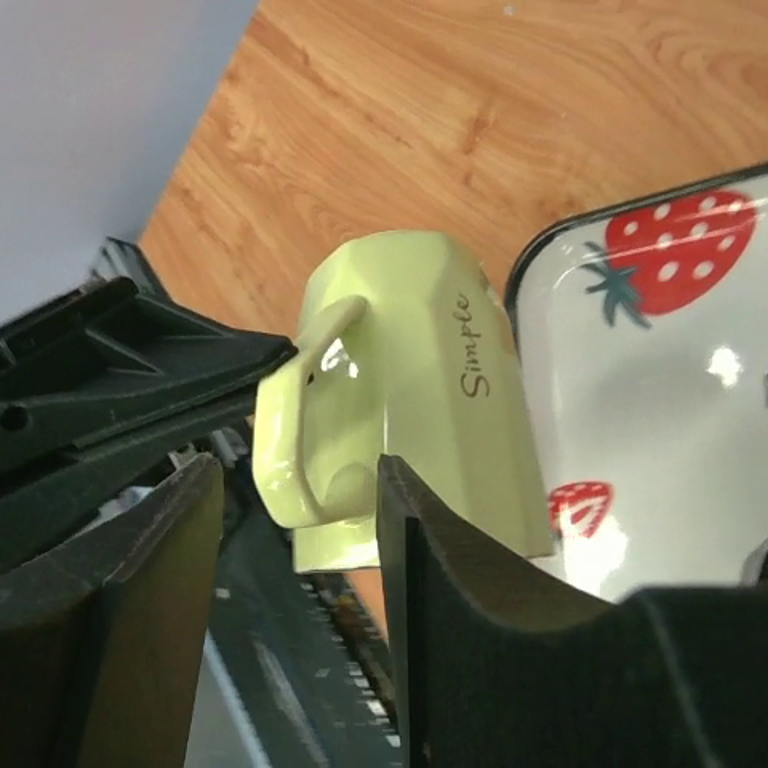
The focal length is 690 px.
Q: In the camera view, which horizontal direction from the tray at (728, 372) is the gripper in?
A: left
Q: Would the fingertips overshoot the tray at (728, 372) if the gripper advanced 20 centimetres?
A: yes
